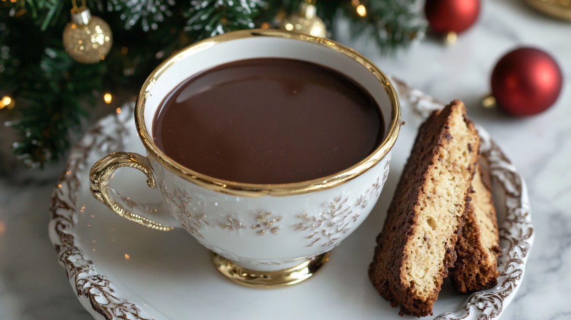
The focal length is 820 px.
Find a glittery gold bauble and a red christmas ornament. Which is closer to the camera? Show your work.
Glittery gold bauble: pixel (86, 37), depth ≈ 36.6 cm
Red christmas ornament: pixel (526, 82), depth ≈ 43.0 cm
Compare the depths: 36.6 < 43.0
Answer: glittery gold bauble
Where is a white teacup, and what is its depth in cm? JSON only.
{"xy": [257, 210], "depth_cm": 29.0}
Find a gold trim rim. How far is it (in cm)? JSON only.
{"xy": [283, 186], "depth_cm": 28.3}
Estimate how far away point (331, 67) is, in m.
0.358
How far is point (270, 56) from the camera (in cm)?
36.2
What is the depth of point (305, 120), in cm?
33.0
